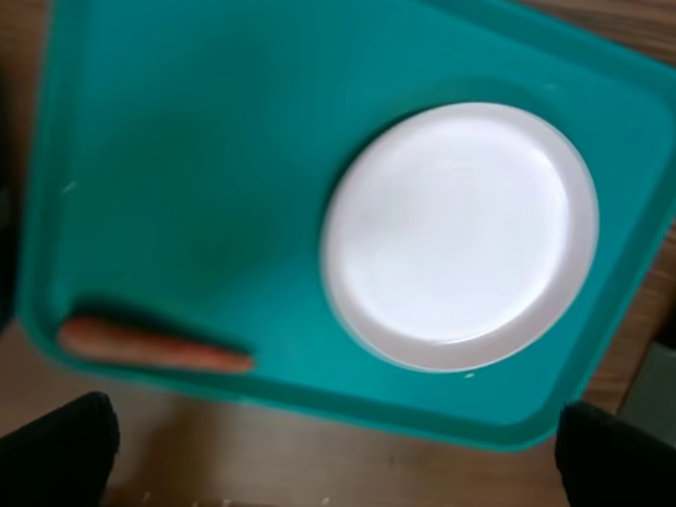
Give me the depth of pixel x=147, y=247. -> About 306 mm.
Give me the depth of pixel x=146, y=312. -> About 321 mm.
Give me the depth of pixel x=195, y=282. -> About 318 mm.
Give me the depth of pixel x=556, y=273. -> About 343 mm.
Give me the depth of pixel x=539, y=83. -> About 300 mm.
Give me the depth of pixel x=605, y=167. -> About 323 mm.
